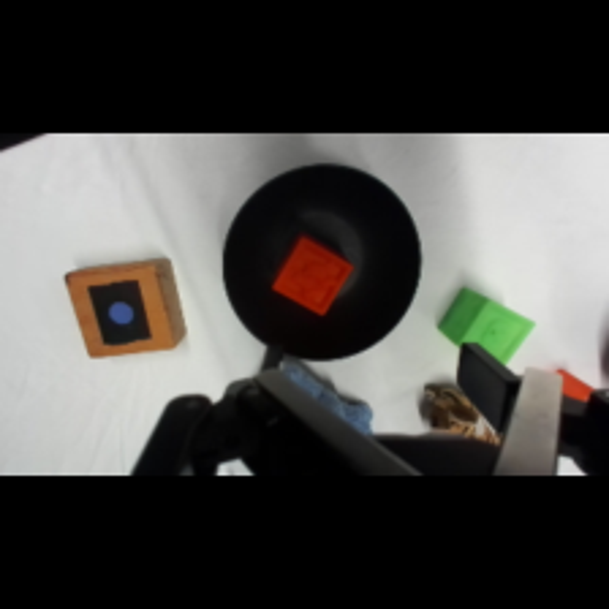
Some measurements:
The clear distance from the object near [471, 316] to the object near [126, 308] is 275 mm.
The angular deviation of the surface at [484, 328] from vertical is 86°.
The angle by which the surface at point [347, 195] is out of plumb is 27°.
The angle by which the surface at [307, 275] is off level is 1°.
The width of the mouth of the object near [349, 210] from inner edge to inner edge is 163 mm.
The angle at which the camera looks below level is 75°.
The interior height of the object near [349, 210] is 59 mm.
